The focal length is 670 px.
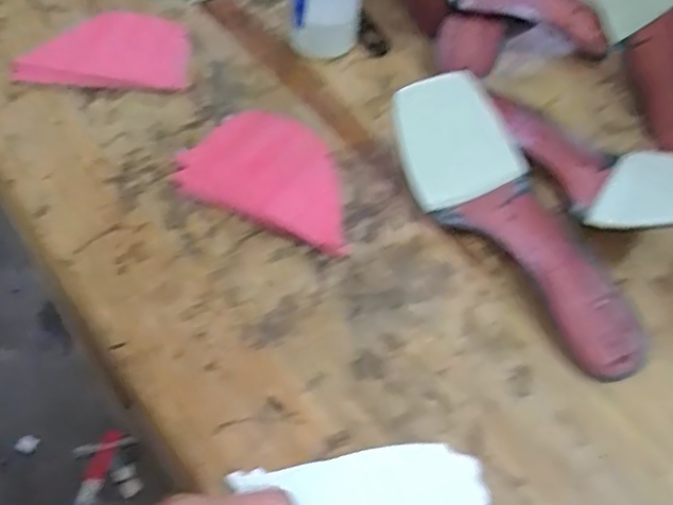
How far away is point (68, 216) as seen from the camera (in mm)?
492

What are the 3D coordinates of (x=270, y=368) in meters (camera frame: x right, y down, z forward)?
(-0.043, 0.075, 0.433)

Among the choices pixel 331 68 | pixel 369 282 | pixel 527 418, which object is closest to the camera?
pixel 527 418

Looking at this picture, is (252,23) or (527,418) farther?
(252,23)

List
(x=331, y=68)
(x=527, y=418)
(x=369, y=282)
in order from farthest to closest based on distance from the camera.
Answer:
(x=331, y=68) → (x=369, y=282) → (x=527, y=418)

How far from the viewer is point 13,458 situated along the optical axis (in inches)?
41.82

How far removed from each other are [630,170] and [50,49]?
491mm

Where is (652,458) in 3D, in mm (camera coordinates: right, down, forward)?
(194, 127, 414)

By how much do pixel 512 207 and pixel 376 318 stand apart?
14.1 cm

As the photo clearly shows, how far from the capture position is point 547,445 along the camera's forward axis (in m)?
0.415

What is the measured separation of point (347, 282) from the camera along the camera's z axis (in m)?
0.474

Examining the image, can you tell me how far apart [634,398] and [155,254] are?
337 millimetres

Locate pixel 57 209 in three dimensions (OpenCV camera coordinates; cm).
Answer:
(-20.5, -3.2, 49.4)

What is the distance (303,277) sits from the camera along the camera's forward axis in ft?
1.557

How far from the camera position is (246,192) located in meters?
0.508

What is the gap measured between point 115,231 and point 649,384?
381 mm

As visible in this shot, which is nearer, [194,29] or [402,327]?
[402,327]

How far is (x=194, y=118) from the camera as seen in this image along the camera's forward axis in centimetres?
55.8

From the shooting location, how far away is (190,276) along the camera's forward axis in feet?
1.539

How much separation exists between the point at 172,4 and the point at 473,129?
1.070 feet

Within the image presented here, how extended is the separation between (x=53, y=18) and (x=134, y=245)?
0.276m

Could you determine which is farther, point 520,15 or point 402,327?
point 520,15

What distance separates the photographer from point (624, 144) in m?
0.565
